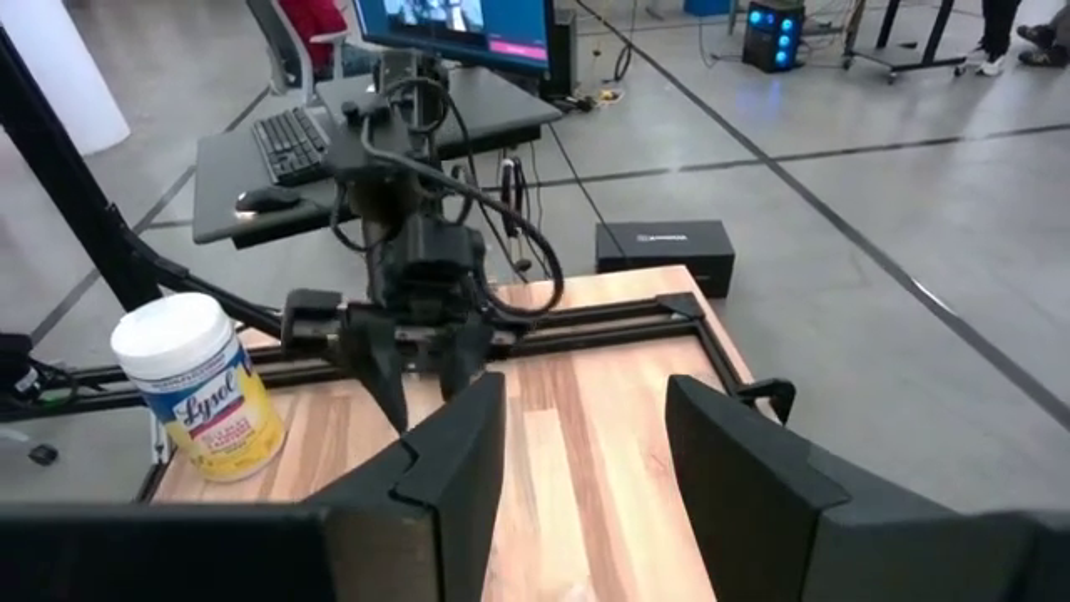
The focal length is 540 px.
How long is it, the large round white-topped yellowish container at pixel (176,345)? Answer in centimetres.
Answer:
22.5 centimetres.
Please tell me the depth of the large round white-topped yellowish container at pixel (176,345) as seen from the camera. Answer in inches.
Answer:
21.2 inches.
